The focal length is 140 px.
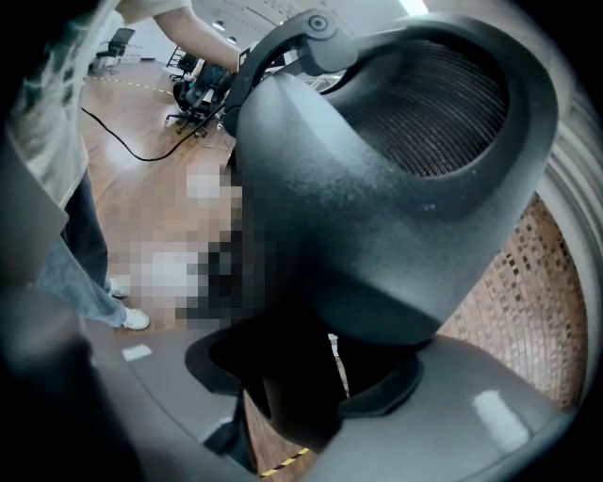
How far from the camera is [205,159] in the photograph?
1.401 metres

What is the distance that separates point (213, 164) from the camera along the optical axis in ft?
4.738

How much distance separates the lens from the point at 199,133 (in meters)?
1.473

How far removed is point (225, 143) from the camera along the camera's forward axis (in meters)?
1.812

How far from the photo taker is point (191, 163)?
1.239 m

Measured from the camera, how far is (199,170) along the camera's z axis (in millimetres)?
1237
